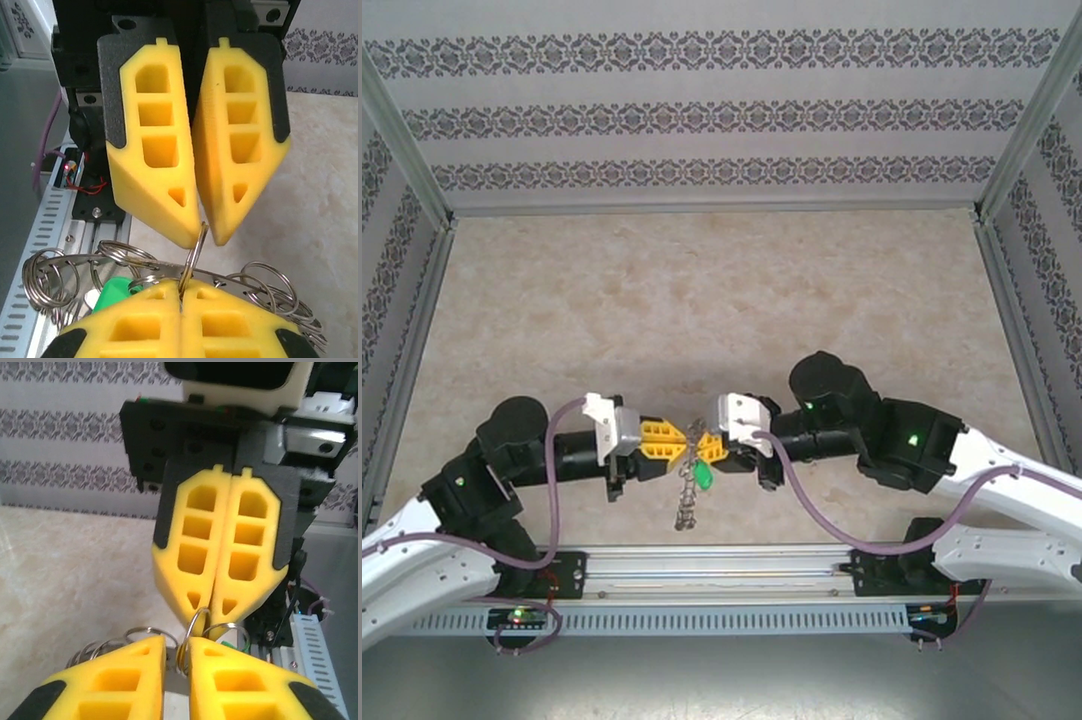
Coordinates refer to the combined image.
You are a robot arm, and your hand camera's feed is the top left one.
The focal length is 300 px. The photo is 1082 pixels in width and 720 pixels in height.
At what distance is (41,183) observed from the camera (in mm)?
444

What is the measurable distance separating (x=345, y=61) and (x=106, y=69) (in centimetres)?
73.9

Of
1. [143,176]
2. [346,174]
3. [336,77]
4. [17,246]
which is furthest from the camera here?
[336,77]

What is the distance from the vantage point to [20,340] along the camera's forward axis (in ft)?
1.030

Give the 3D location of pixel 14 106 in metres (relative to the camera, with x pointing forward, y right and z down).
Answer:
(0.545, -0.298, -0.133)

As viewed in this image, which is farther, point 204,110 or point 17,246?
point 17,246

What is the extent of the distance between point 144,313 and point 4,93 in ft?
2.033

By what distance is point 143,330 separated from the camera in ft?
0.236

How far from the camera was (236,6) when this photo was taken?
0.109 meters

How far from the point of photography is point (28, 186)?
1.432 feet

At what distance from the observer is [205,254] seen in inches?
15.43

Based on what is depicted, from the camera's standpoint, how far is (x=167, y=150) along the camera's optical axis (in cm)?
9.6

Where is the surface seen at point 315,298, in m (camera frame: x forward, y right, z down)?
(0.367, 0.169, 0.148)

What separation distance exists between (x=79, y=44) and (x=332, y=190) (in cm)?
47.2

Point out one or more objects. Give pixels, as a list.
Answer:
- green-headed key (110, 292)
- keyring (272, 285)

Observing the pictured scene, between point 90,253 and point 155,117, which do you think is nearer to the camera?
point 155,117

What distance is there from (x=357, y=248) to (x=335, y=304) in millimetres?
96

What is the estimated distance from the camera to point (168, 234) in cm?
9.5
